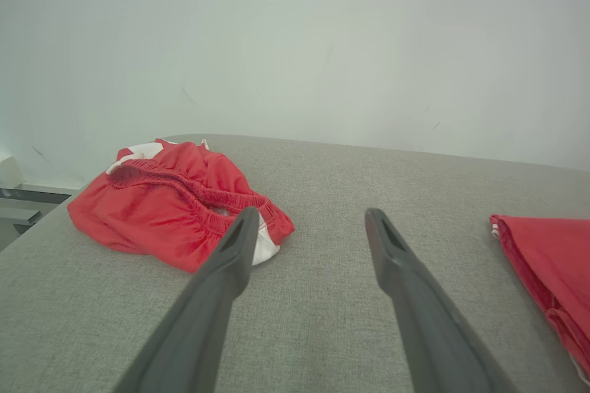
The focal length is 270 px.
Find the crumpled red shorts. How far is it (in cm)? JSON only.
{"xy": [171, 207], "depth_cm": 25.3}
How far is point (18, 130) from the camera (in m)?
0.684
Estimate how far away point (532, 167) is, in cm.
42.9
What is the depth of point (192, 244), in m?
0.215
